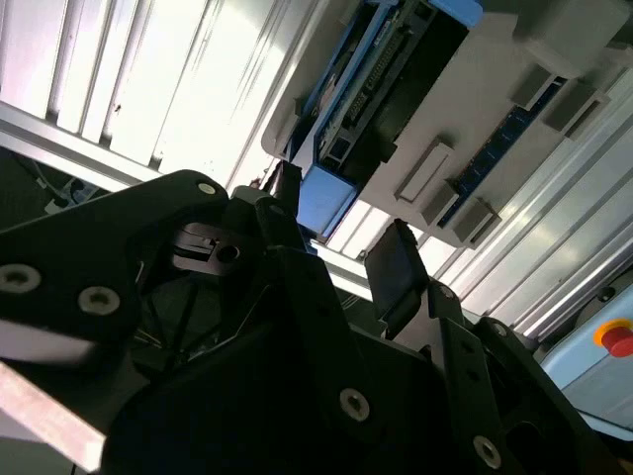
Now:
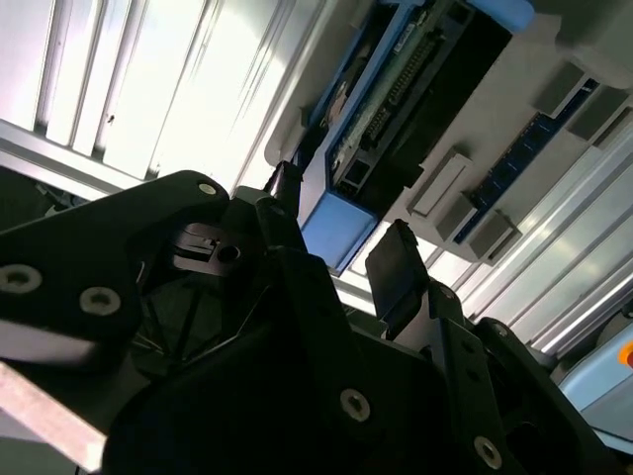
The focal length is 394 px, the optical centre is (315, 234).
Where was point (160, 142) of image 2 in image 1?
[164, 131]
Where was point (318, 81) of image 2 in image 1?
[311, 74]
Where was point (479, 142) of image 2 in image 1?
[460, 133]
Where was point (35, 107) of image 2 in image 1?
[47, 96]
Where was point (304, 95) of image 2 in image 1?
[298, 86]
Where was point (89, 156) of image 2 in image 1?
[97, 143]
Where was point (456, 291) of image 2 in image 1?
[442, 275]
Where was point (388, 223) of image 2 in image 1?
[377, 208]
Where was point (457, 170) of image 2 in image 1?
[440, 159]
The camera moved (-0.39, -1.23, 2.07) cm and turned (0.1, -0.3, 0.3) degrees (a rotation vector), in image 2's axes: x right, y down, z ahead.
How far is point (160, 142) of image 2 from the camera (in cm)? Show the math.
Match in image 1: (164, 131)
Lens distortion: small
Corrected for the turn = (164, 131) rotated by (-0.1, 0.3, -0.3) degrees = (166, 133)
Disparity in y = 133 - 142 = -9 px, too small to triangulate
Depth ≈ 28.3 cm
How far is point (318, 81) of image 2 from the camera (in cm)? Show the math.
Match in image 1: (311, 74)
Lens distortion: small
Corrected for the turn = (311, 74) rotated by (-0.1, 0.3, -0.3) degrees = (312, 75)
Disparity in x = 312 - 318 = -6 px, too small to triangulate
Depth ≈ 26.0 cm
